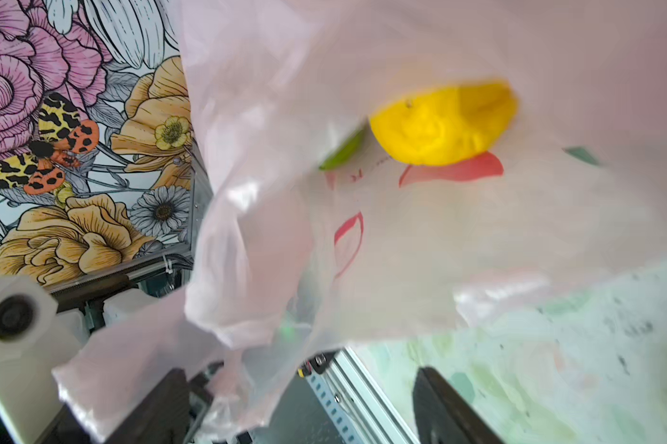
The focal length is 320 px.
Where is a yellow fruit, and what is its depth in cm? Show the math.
Position in the image: (438, 128)
Endpoints: (437, 90), (457, 161)
Size in pixels = sqrt((457 - 437)^2 + (161 - 90)^2) = 74 px
Physical size ≈ 3.7 cm
Depth = focal length * physical size / size in pixels = 320 * 3.7 / 74 = 16.0 cm
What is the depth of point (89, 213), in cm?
53.5
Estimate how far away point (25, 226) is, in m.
0.485
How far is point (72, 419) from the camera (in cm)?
16.2
